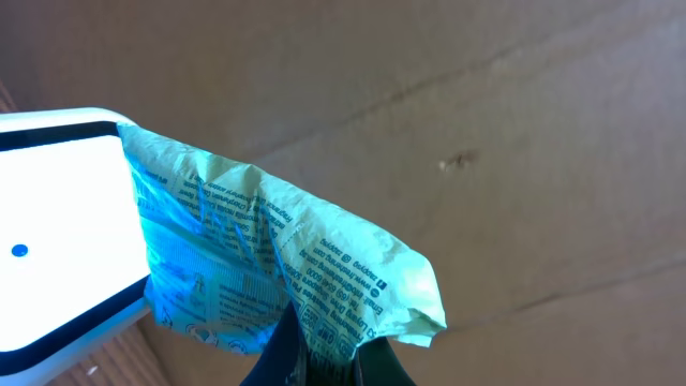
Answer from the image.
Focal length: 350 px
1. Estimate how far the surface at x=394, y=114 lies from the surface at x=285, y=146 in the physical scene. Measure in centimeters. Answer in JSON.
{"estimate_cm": 6.4}
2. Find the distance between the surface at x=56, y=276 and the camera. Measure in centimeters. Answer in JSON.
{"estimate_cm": 11.5}
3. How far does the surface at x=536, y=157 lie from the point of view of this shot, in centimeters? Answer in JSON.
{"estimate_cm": 18.2}
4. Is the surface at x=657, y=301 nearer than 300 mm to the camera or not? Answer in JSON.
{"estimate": true}
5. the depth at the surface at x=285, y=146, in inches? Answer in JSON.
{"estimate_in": 7.9}
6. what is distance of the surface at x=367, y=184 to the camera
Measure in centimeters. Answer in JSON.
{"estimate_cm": 19.7}
